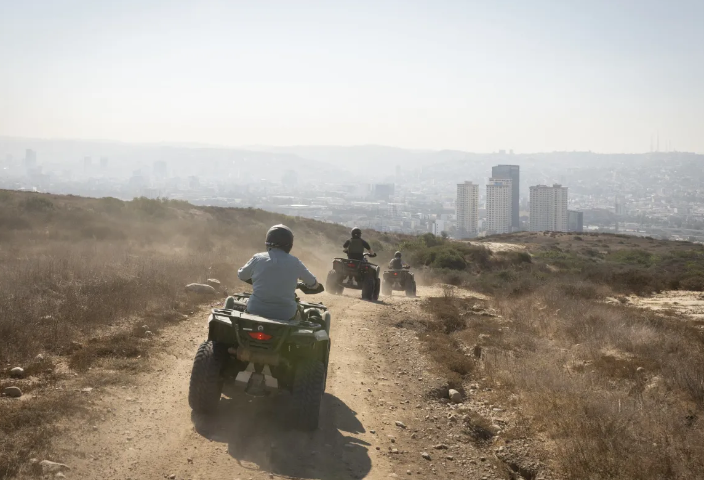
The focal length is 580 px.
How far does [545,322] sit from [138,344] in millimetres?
8761

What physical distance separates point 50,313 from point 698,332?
40.1 feet

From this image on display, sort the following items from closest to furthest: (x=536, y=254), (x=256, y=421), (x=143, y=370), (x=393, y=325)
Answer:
(x=256, y=421) < (x=143, y=370) < (x=393, y=325) < (x=536, y=254)

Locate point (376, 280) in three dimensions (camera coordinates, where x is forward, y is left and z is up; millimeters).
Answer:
(16680, -717, -1156)

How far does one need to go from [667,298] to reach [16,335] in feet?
66.9

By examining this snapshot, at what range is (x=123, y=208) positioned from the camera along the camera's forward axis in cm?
3712

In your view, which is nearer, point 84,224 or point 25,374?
point 25,374

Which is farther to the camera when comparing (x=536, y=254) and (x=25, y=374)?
(x=536, y=254)

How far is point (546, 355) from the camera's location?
32.7 feet

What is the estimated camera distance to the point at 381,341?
10852 mm

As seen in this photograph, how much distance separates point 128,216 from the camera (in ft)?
114

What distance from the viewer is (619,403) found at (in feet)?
21.6

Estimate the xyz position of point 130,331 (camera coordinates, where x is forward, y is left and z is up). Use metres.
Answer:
(9.60, 3.69, -1.52)

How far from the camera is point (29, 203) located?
3253cm

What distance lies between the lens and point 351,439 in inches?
233

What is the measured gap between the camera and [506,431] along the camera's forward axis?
6.48 m

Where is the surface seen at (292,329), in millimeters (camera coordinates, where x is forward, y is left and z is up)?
(5756, 592, -896)

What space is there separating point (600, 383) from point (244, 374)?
5.11 metres

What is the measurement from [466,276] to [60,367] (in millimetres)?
19332

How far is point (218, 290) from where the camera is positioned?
14.9m

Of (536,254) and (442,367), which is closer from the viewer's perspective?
(442,367)

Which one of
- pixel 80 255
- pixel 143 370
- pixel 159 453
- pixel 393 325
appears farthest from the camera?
pixel 80 255

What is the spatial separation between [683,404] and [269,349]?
16.9ft
